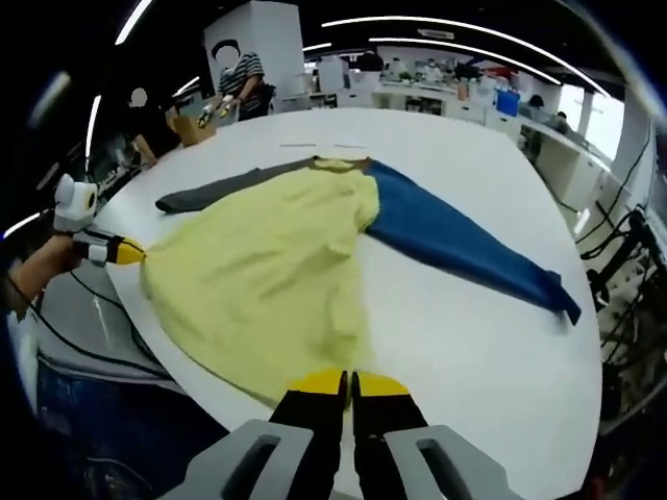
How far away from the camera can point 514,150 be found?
515mm

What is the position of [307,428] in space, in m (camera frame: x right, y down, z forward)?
(-0.012, 0.054, 0.058)

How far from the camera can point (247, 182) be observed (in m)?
0.412

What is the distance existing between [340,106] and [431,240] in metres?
2.415

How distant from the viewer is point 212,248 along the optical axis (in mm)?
263

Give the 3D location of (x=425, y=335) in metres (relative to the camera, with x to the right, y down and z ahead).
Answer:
(0.073, 0.061, 0.182)

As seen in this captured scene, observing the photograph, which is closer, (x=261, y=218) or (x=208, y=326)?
(x=208, y=326)

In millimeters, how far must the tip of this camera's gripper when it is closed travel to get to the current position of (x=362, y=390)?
44

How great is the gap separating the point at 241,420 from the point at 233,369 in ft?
0.156

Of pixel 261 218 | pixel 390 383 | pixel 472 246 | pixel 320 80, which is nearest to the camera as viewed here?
pixel 390 383

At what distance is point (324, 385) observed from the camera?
88 millimetres

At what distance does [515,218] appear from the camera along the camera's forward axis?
10.96 inches

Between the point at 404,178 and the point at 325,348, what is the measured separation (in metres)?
0.306

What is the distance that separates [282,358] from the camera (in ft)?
0.534

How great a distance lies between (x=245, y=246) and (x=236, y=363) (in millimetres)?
147

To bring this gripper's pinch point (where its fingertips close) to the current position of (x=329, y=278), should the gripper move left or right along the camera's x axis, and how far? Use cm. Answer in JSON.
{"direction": "left", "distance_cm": 2.5}

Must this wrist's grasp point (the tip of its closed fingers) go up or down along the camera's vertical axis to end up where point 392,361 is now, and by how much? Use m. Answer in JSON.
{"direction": "down", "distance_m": 0.024}

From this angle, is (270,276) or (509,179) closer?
(270,276)

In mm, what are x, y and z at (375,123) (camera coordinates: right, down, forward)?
(112, -507, 651)

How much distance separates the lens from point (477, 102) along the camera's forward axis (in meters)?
1.433

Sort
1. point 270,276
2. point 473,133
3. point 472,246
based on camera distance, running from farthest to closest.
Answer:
point 473,133 > point 472,246 > point 270,276

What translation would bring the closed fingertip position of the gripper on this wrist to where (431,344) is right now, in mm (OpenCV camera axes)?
(67, 13, 48)

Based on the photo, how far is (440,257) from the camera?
0.773 ft

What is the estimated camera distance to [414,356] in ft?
0.561

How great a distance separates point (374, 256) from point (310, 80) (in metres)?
2.742

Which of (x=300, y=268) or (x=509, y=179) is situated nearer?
(x=300, y=268)

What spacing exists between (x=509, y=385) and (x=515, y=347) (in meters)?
0.041
